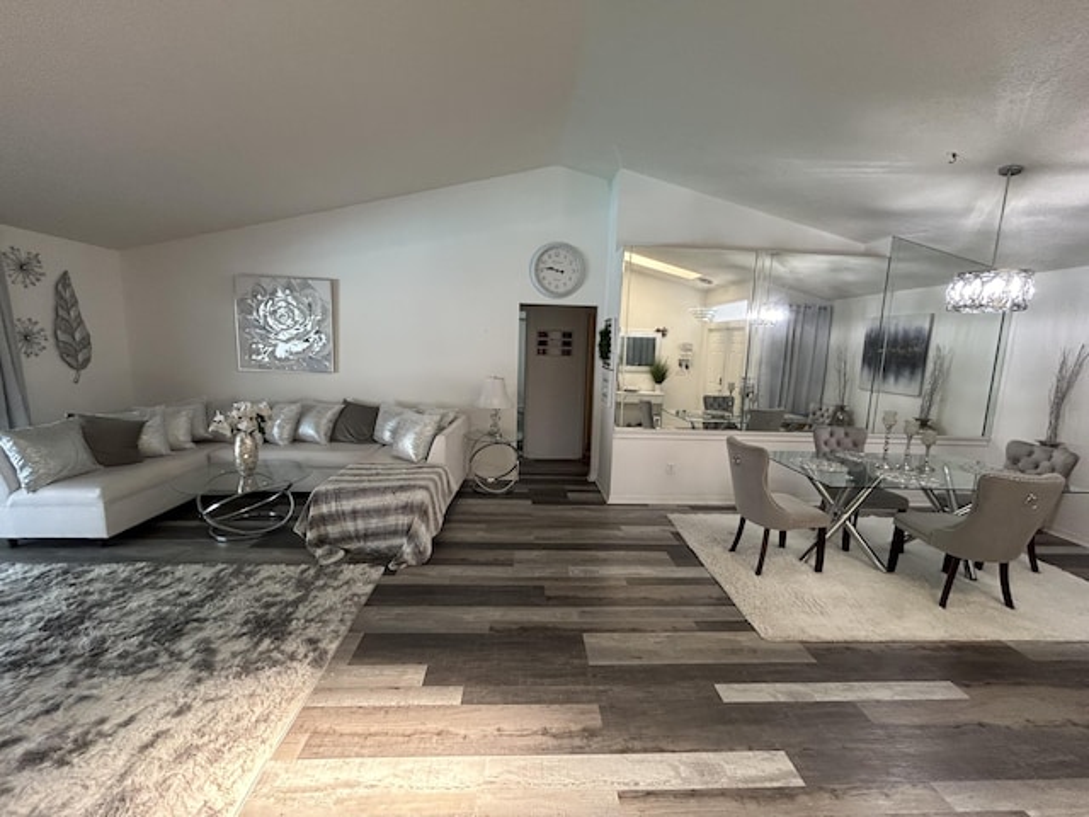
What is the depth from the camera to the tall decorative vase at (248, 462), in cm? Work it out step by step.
Edges: (245, 431), (245, 487)
True size across the view ≈ 41.6 cm
Apparent size = 487 - 431 = 56 px
Focal length ≈ 480 px
Depth = focal length * true size / apparent size = 480 * 41.6 / 56 = 356.6 cm
